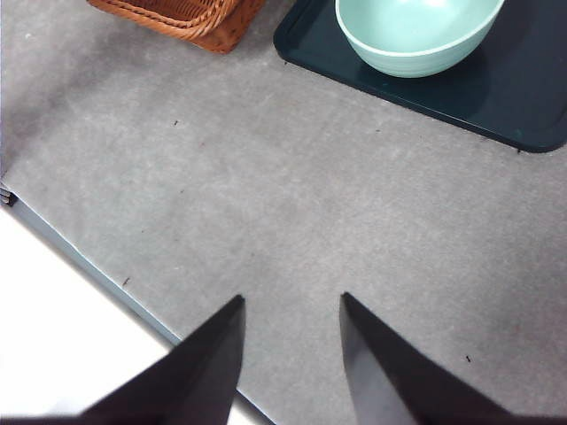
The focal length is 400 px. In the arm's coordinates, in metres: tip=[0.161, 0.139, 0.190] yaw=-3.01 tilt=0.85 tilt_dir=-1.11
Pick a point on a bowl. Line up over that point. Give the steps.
Bowl: pixel (416, 32)
Going straight down, the gripper lands at: (375, 353)
Gap right in the picture ≈ 0.056 m
Gap up in the picture ≈ 0.258 m
Picture right, in the arm's axes = (cos(yaw), sin(yaw)) = (cos(-3.01), sin(-3.01)) = (-0.991, -0.131)
Picture up, in the arm's axes = (-sin(yaw), cos(yaw)) = (0.131, -0.991)
Move = gap right · picture right + gap up · picture up = 0.056 · (-0.991, -0.131) + 0.258 · (0.131, -0.991) = (-0.022, -0.263) m
Target = tip + move = (0.161, 0.139) + (-0.022, -0.263) = (0.139, -0.124) m
Distance to move = √((-0.022)² + (-0.263)²) = 0.264 m
Lined up to begin with (within 0.02 m)? 0.264 ≥ 0.02, so no
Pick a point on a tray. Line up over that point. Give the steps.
Tray: pixel (524, 98)
Going straight down, the gripper lands at: (375, 353)
Gap right in the picture ≈ 0.123 m
Gap up in the picture ≈ 0.176 m
Picture right, in the arm's axes = (cos(yaw), sin(yaw)) = (cos(-3.01), sin(-3.01)) = (-0.991, -0.131)
Picture up, in the arm's axes = (-sin(yaw), cos(yaw)) = (0.131, -0.991)
Move = gap right · picture right + gap up · picture up = 0.123 · (-0.991, -0.131) + 0.176 · (0.131, -0.991) = (-0.099, -0.191) m
Target = tip + move = (0.161, 0.139) + (-0.099, -0.191) = (0.062, -0.052) m
Distance to move = √((-0.099)² + (-0.191)²) = 0.215 m
Lined up to begin with (within 0.02 m)? 0.215 ≥ 0.02, so no
